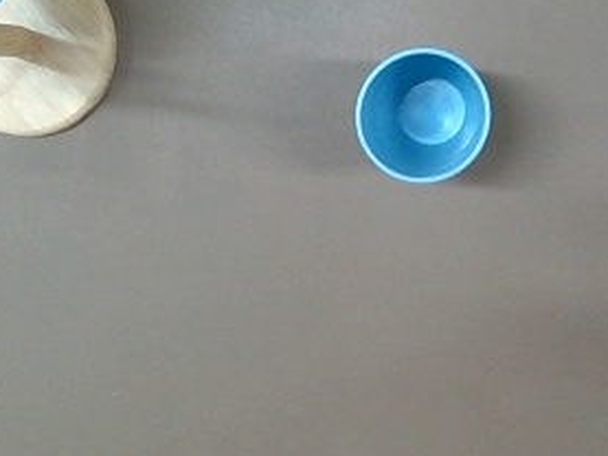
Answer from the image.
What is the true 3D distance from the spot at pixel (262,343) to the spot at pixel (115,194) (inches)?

6.0 inches.

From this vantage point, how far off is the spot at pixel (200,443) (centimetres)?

67.1 centimetres.

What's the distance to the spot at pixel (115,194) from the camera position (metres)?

0.650 metres.

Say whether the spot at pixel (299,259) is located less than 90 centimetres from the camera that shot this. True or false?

True.

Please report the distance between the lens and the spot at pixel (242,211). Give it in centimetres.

63.4 centimetres.

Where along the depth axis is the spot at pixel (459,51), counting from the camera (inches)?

23.0 inches.

